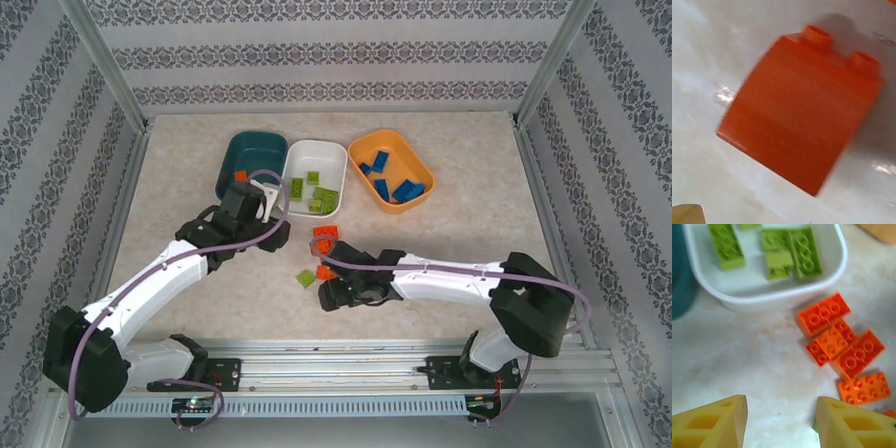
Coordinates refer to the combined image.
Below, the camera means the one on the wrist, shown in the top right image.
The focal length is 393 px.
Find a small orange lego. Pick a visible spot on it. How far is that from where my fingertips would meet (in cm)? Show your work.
Where the fingertips would meet: pixel (837, 223), depth ~ 9.3 cm
Small orange lego: pixel (802, 112), depth ~ 10.2 cm
Ahead = object depth - fingertip depth = 10.2 - 9.3 = 0.9 cm
Right of the fingertips ~ -0.9 cm
Down from the fingertips ~ -2.6 cm
Total distance = sqrt(ahead**2 + right**2 + down**2) = sqrt(0.9**2 + (-0.9)**2 + (-2.6)**2) = 2.9 cm
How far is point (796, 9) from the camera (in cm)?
12.4
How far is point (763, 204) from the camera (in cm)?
14.0
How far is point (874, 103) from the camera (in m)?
0.12
